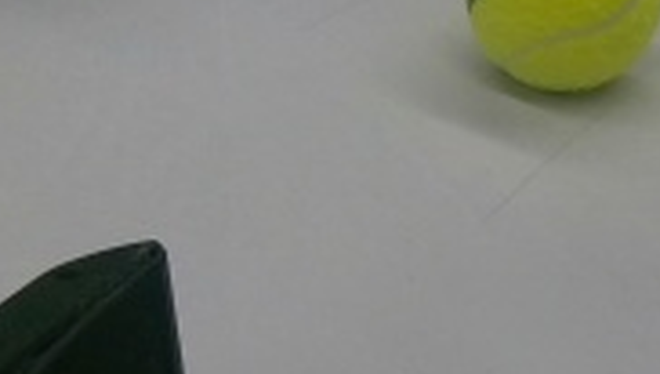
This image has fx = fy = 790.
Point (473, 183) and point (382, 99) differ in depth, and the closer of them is point (473, 183).
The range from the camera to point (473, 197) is 22.1cm.
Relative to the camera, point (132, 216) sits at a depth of 22.3cm.
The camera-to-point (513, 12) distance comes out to 23.6cm.
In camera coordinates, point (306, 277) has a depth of 19.8cm.
